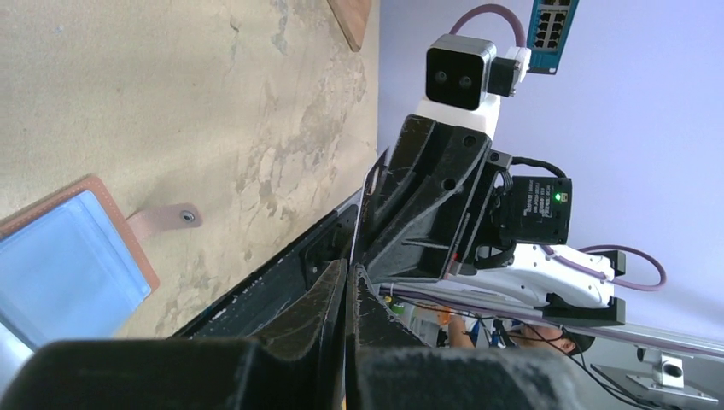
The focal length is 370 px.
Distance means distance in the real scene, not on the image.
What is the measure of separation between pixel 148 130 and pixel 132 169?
31 mm

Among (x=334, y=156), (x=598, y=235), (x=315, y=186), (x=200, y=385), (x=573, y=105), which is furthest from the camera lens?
(x=598, y=235)

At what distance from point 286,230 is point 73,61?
0.294m

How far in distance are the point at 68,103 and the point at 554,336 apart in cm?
83.1

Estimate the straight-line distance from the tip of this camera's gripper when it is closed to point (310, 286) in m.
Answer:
0.395

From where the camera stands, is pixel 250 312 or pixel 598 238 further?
pixel 598 238

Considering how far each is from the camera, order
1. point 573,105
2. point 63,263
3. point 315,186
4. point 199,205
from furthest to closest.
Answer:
point 573,105 > point 315,186 > point 199,205 > point 63,263

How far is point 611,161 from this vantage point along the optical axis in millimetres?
673

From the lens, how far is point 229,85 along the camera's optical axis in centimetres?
34.4

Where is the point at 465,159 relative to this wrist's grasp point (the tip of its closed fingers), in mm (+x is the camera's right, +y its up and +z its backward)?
(69, 55, -80)

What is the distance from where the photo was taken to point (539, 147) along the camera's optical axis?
2.329ft

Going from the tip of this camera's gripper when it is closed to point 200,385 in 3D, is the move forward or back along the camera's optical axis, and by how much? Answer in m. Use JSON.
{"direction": "back", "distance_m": 0.118}

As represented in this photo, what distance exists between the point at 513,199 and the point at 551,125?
18.86 inches

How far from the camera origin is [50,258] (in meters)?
0.211

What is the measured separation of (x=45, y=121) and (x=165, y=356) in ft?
0.827

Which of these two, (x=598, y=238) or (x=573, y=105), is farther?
(x=598, y=238)

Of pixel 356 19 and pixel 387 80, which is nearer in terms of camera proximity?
pixel 356 19

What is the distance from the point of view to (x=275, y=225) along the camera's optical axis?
453 millimetres

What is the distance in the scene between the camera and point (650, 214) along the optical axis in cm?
68.1

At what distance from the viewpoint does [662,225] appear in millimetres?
681

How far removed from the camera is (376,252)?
19.4 centimetres

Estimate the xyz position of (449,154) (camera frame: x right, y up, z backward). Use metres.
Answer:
(0.051, 0.034, -0.231)

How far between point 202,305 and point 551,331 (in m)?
0.689

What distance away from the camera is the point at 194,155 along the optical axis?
1.037ft

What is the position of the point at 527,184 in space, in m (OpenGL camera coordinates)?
(0.129, 0.020, -0.296)

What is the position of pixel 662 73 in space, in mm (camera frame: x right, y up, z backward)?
(490, 223, -602)

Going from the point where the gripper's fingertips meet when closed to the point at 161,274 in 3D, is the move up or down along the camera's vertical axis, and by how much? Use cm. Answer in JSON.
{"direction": "down", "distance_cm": 3.0}
